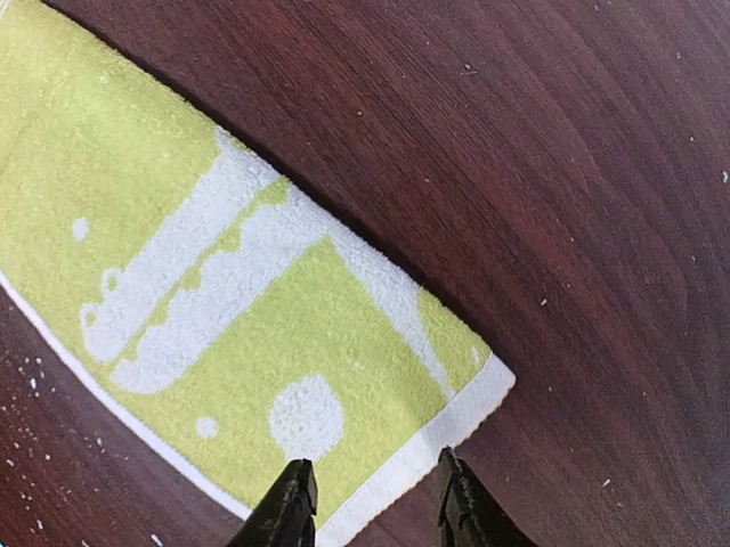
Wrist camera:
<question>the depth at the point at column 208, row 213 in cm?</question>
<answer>14 centimeters</answer>
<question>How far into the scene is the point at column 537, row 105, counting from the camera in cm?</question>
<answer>14 centimeters</answer>
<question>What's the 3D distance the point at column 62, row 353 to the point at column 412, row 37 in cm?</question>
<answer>21 centimeters</answer>
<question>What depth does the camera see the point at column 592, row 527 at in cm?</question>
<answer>15 centimeters</answer>
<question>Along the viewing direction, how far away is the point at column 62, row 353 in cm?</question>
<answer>14 centimeters</answer>
